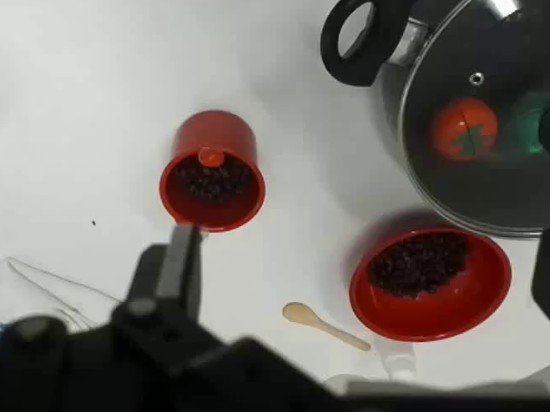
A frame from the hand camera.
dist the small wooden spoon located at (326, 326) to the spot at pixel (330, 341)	2.8 centimeters.
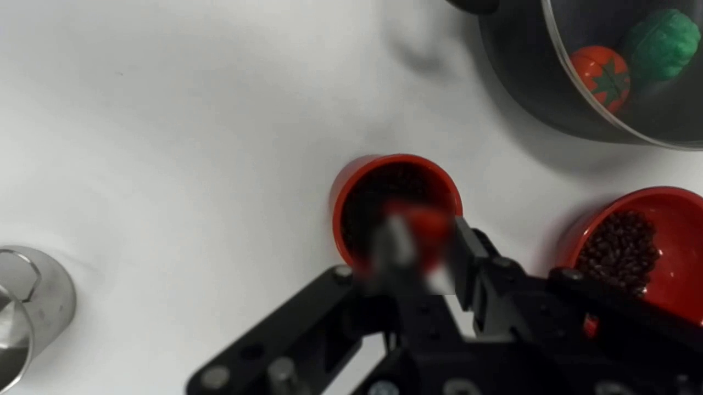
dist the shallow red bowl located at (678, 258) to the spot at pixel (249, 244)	41.6 centimeters.
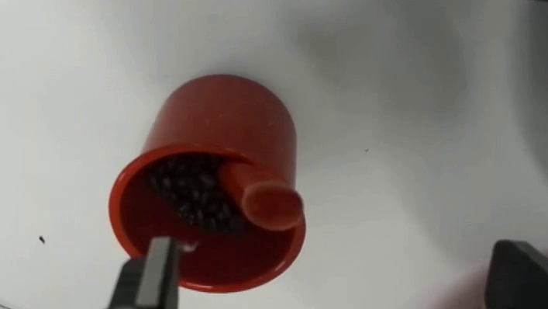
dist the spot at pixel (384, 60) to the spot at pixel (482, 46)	4.7 centimeters.
